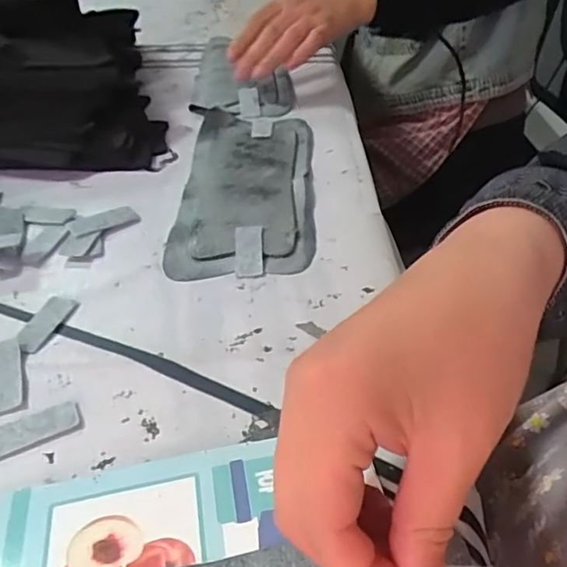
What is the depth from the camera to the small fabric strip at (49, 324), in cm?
32.4
